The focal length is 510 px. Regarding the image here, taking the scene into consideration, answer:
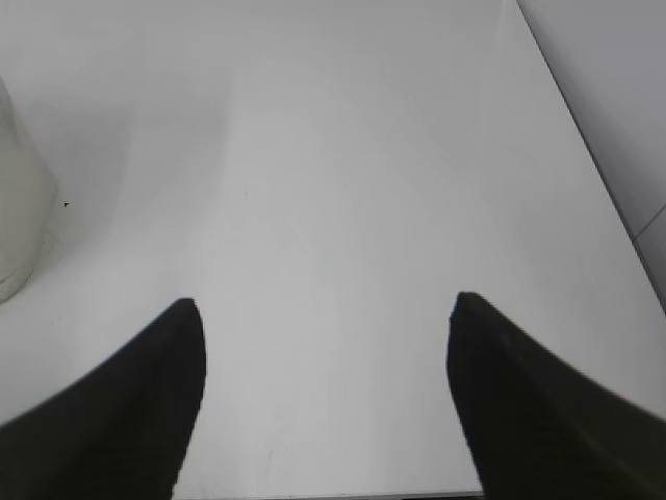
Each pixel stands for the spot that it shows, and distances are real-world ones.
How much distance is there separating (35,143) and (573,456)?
19.10 inches

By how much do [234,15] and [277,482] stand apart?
48.5cm

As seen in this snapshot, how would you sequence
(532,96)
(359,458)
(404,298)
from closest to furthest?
1. (359,458)
2. (404,298)
3. (532,96)

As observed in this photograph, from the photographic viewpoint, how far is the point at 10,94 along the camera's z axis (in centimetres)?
47.6

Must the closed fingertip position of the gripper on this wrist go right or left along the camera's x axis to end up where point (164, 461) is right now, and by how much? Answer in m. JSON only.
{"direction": "left", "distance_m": 0.030}

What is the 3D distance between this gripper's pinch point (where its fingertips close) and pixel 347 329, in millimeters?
244

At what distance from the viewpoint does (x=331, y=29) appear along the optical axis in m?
0.578

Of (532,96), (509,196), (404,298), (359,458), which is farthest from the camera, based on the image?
(532,96)

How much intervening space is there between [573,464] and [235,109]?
462 mm

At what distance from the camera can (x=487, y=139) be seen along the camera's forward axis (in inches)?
19.28

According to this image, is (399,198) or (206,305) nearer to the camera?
(206,305)

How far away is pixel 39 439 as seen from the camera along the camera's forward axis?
0.068 metres

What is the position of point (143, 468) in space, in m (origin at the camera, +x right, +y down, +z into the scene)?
(-0.031, 0.039, 0.084)

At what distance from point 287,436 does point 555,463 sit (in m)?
0.269

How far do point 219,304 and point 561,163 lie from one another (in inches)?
13.17

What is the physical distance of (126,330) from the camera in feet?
1.145

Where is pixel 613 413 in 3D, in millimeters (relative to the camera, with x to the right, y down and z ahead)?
(39, 26, 73)

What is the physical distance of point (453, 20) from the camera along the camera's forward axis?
60.7cm

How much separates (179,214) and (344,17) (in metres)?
0.327

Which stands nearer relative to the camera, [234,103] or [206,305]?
[206,305]

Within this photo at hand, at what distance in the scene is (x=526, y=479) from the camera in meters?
0.082

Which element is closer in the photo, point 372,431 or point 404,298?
point 372,431

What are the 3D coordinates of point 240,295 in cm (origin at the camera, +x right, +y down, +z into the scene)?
(-6.9, 4.7, 37.1)

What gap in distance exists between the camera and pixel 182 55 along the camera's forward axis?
52.8 centimetres

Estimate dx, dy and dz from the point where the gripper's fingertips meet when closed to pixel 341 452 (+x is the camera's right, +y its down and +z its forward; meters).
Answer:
(0.005, 0.110, 0.192)

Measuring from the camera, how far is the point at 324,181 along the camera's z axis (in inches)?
17.40

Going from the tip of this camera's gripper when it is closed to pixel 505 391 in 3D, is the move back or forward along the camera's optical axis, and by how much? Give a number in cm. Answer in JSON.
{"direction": "back", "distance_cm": 3.1}
